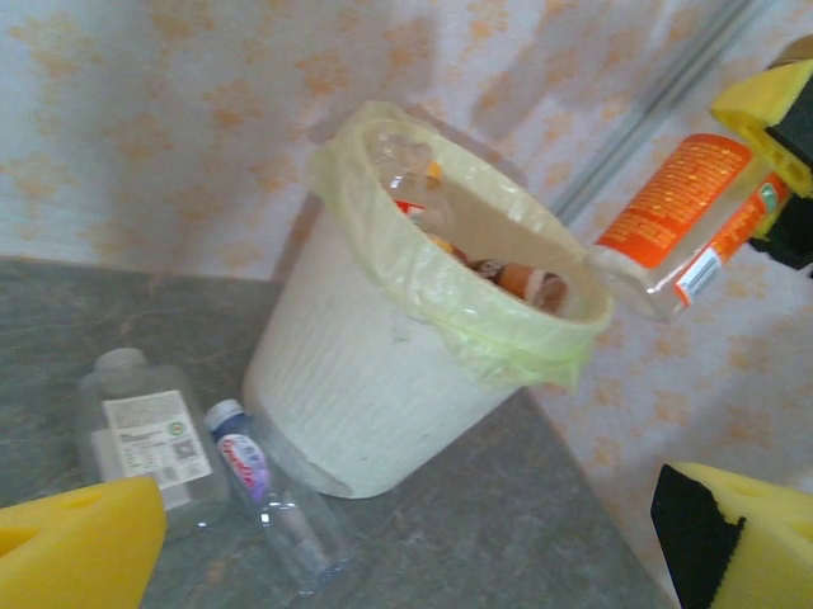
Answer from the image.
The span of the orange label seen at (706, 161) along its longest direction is 75 millimetres.
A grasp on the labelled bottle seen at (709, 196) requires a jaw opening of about 56 millimetres.
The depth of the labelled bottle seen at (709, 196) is 243 millimetres.
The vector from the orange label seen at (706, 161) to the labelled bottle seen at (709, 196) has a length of 19 millimetres.
